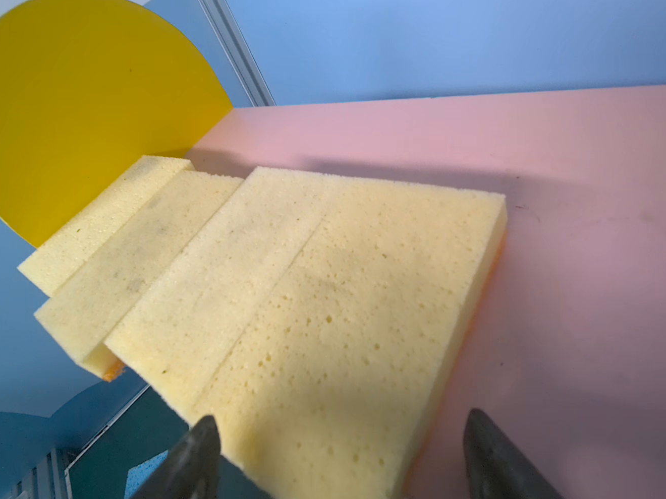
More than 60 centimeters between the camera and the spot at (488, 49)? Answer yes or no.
No.
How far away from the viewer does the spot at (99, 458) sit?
25.7 inches.
